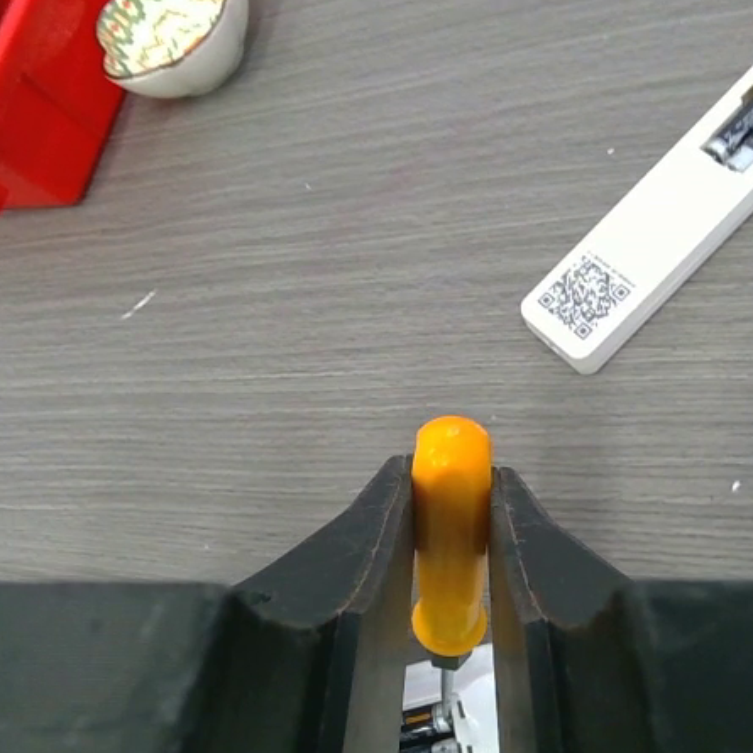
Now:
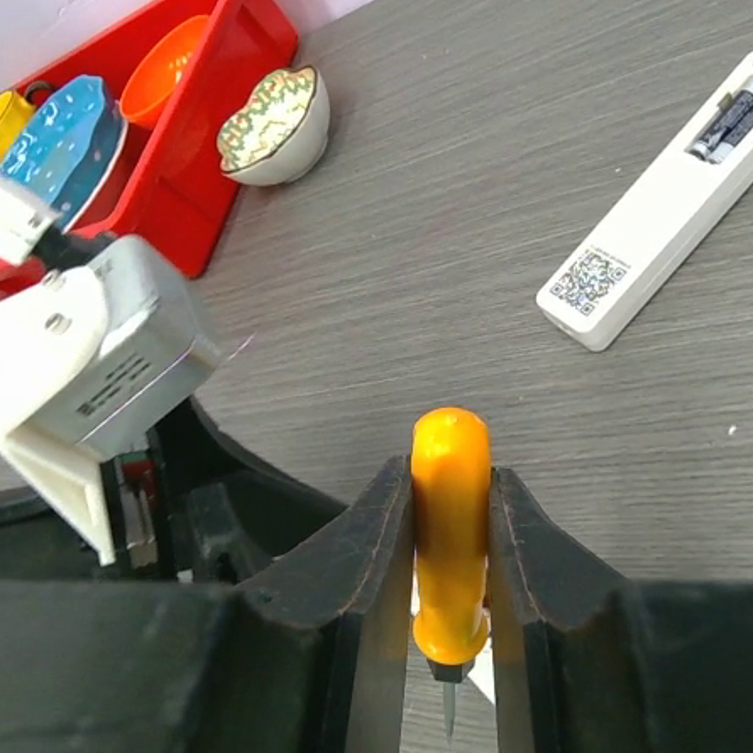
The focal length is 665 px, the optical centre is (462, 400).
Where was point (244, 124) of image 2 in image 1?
[133, 10]
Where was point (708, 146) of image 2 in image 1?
[727, 147]
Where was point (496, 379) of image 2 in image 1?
[463, 391]
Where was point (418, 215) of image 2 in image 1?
[364, 168]
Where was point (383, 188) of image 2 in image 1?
[318, 125]
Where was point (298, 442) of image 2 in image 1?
[217, 437]
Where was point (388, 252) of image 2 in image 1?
[326, 211]
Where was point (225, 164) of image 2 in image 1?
[111, 65]
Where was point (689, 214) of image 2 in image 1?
[705, 230]
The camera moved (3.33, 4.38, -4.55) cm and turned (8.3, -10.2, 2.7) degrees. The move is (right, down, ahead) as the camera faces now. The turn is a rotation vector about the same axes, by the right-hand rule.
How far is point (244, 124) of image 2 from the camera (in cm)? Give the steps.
Same point in image 1: (133, 10)
Lens distortion: small
Without the rotation = (133, 10) rotated by (-8.3, 10.2, -2.7) degrees = (273, 162)
Parallax in y = 162 − 124 = 38 px
Pixels from centre = 162 − 400 = -238 px
Depth = (focal length × move down − pixels from centre × move ahead) ÷ parallax = (665 × 4.38 − (-238) × (-4.55)) ÷ 38 = (2912.7 − 1082.9) ÷ 38 = 1829.8 ÷ 38 = 48.2 cm
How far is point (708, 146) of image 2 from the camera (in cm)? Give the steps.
Same point in image 1: (727, 147)
Lens distortion: small
Without the rotation = (727, 147) rotated by (-8.3, 10.2, -2.7) degrees = (849, 220)
Parallax in x = 849 − 708 = 141 px
Pixels from centre = 849 − 462 = 387 px
Depth = (focal length × move right − pixels from centre × move ahead) ÷ parallax = (665 × 3.33 − 387 × (-4.55)) ÷ 141 = (2214.45 − (-1760.85)) ÷ 141 = 3975.3 ÷ 141 = 28.2 cm
